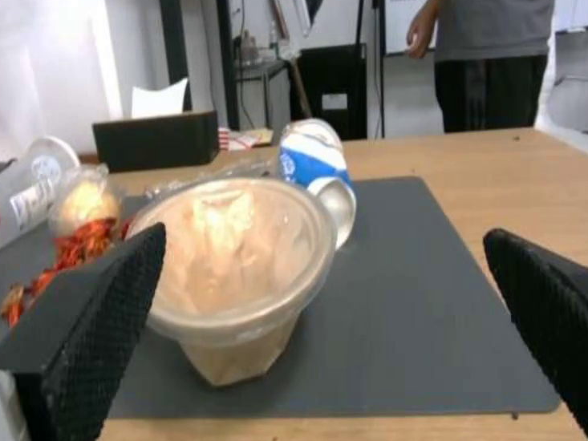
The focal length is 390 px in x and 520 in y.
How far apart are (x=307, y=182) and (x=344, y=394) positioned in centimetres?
22.0

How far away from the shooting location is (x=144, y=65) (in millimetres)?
920

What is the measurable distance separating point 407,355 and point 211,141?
0.58 metres

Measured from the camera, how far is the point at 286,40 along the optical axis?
2.58 m

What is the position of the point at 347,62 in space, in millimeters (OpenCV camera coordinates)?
(366, -817, 2678)

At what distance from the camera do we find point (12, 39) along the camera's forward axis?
0.82 meters

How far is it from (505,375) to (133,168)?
2.309 feet

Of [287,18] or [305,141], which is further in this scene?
[287,18]

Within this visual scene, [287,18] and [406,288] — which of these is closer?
[406,288]

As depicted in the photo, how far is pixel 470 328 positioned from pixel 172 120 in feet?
2.00

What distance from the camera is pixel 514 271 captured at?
0.10m

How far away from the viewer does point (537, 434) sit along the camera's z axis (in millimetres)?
197

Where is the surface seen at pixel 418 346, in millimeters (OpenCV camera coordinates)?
(82, 63, 258)

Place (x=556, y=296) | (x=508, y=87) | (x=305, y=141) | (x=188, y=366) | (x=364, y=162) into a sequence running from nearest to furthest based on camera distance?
(x=556, y=296), (x=188, y=366), (x=305, y=141), (x=364, y=162), (x=508, y=87)

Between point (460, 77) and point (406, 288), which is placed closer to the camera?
point (406, 288)

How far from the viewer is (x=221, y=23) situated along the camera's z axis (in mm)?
1358

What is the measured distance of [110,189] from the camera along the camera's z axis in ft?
1.62

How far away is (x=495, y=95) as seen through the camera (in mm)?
990

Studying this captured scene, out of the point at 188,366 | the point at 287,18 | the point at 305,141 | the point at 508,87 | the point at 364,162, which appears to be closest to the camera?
the point at 188,366

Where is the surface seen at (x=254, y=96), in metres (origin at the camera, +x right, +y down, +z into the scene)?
(-0.191, -0.441, 1.847)

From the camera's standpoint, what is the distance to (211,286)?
0.32m

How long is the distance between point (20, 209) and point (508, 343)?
542 mm

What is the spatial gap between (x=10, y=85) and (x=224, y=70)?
69.8cm
